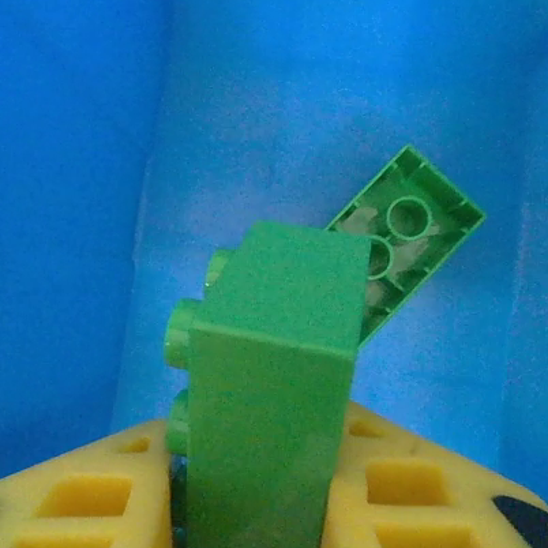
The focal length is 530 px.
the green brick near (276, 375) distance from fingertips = 0.04 meters.
